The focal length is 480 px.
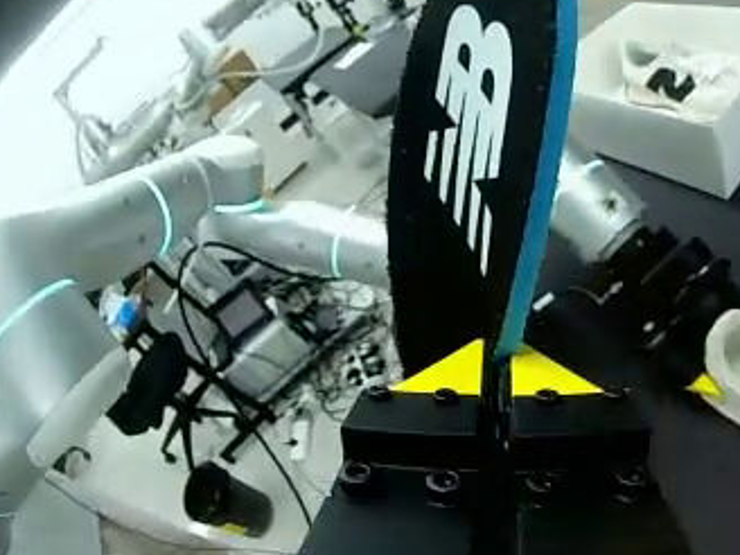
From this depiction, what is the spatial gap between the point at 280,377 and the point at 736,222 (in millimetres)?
1871

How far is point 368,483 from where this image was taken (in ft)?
0.263

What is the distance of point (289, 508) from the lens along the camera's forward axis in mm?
1739

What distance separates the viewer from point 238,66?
3.855 meters

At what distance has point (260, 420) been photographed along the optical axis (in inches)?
82.32

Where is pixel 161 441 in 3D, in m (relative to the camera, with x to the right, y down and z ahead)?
(-1.300, 1.022, 2.589)

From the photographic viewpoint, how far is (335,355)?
2.086m

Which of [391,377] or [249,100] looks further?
[249,100]

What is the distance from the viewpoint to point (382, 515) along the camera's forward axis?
0.248 ft

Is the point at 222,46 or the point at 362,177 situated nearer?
the point at 222,46

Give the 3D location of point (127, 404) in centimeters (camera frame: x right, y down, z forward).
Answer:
(-118.3, 65.1, 202.9)

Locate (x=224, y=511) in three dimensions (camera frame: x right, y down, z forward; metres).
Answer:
(-0.594, 0.890, 1.602)

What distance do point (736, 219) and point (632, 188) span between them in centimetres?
18.7

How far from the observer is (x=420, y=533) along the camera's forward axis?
0.071m

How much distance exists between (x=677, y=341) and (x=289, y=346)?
5.681ft

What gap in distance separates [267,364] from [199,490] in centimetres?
63.9

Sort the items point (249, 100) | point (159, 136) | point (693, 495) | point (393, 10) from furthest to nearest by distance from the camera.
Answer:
point (249, 100)
point (393, 10)
point (159, 136)
point (693, 495)

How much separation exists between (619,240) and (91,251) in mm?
530

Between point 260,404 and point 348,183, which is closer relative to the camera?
point 260,404

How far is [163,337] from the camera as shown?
1798 mm

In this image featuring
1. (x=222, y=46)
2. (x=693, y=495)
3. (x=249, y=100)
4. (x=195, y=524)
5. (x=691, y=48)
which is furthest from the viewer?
(x=249, y=100)

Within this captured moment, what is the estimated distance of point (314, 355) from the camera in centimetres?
205.9

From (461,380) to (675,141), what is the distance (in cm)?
60.3
